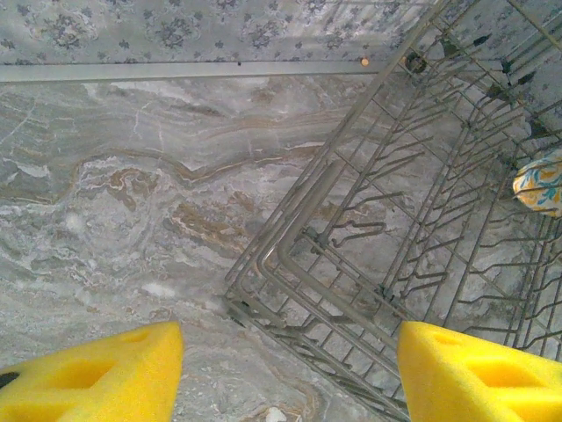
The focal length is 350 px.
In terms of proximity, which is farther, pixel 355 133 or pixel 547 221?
pixel 547 221

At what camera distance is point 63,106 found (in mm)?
382

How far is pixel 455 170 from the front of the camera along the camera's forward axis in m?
0.538

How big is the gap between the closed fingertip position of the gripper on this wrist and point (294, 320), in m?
0.314

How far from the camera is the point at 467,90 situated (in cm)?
60.0

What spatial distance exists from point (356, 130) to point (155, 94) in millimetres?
275

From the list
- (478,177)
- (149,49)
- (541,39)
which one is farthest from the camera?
(541,39)

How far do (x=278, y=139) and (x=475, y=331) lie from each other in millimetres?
374

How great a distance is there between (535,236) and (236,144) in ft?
1.630

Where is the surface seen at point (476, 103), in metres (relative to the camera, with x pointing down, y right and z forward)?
(-0.180, 0.318, 0.568)

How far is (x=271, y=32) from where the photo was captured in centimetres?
45.7

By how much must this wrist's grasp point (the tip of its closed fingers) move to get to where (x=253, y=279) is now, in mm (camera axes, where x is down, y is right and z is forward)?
(42, -38, 300)

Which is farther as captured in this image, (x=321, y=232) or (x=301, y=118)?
(x=301, y=118)

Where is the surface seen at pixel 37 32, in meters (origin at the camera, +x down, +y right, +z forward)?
(-0.191, -0.264, 0.363)

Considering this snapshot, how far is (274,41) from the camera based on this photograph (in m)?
0.475

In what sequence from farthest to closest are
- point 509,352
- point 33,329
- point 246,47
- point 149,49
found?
point 246,47 → point 149,49 → point 33,329 → point 509,352

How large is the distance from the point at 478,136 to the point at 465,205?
0.134 metres

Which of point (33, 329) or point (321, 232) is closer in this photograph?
point (33, 329)

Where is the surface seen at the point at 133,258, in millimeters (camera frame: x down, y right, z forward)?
(49, -159, 360)

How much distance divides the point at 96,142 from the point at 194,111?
0.119m

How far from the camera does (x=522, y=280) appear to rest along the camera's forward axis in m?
0.518

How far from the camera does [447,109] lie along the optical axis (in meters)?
0.567

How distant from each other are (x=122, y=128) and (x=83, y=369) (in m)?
0.378

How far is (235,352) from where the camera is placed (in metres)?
0.364

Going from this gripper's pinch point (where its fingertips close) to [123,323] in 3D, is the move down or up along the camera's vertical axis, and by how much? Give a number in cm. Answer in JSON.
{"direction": "down", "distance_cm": 7.6}

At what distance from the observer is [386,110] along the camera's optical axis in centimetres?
52.7

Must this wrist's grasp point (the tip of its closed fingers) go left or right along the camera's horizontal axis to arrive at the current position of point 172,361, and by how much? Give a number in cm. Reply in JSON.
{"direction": "left", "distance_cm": 3.0}
